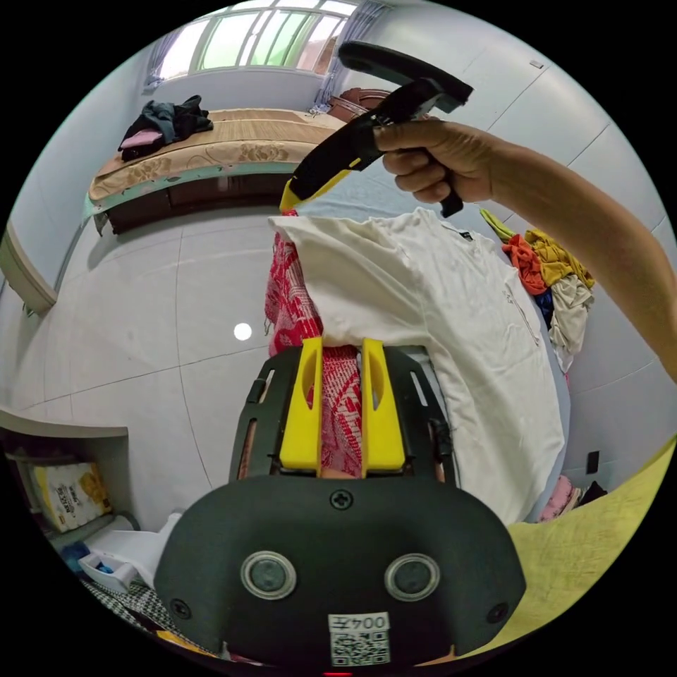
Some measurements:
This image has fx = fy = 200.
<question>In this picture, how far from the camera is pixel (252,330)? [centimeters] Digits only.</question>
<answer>133.6</answer>
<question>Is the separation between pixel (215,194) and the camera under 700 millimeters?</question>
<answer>No.</answer>
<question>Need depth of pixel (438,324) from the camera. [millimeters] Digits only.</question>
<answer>355</answer>
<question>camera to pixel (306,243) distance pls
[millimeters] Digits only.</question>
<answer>274</answer>
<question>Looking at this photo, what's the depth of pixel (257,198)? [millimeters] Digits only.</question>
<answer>1746</answer>
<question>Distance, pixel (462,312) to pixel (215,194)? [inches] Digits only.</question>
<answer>94.4</answer>
